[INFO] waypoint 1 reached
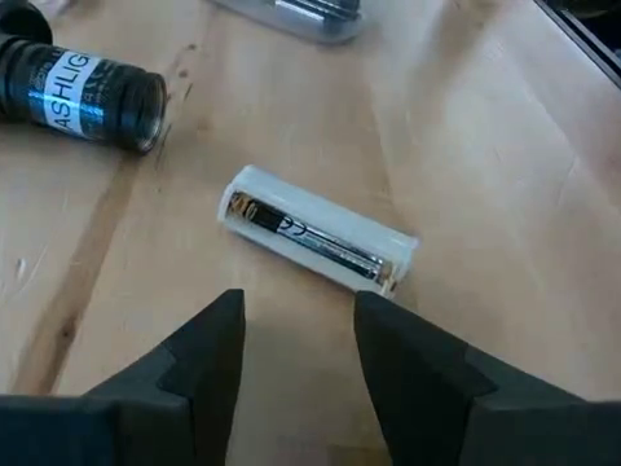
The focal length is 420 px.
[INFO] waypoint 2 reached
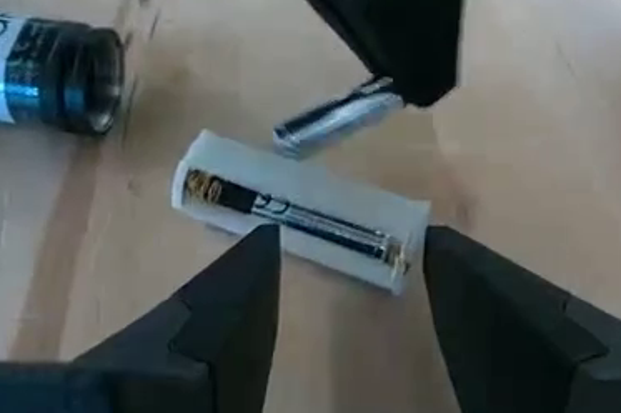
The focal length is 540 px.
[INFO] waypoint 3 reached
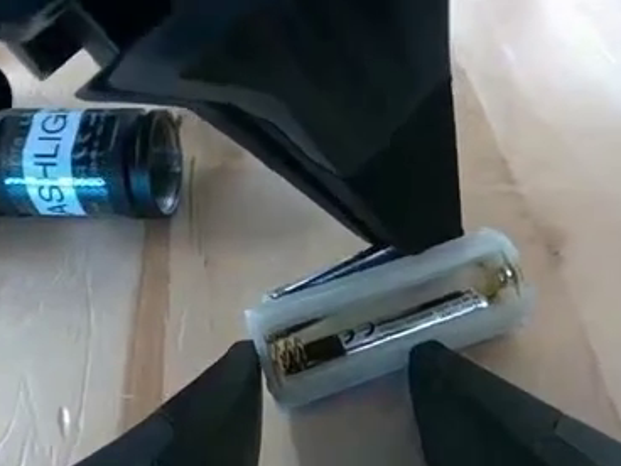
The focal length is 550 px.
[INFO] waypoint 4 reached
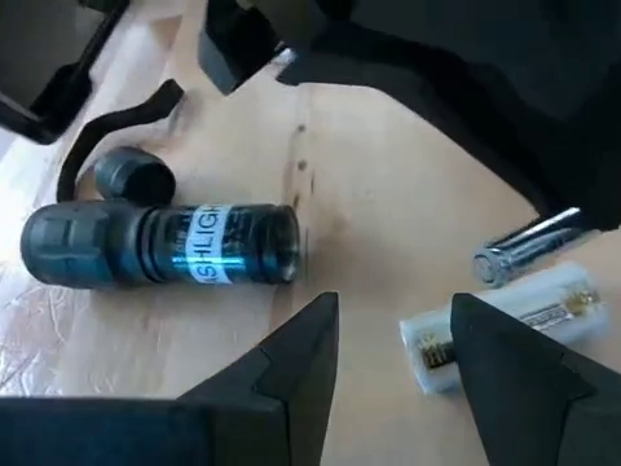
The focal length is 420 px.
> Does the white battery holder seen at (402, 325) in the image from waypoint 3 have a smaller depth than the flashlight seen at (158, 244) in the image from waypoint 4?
Yes.
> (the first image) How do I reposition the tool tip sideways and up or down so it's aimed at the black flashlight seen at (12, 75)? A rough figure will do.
4 inches left, 2 inches up.
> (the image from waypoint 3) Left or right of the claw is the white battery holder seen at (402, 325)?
Right.
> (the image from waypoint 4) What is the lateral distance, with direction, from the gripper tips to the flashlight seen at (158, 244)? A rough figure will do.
3 inches left.
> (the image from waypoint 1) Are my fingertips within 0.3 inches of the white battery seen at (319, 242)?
No.
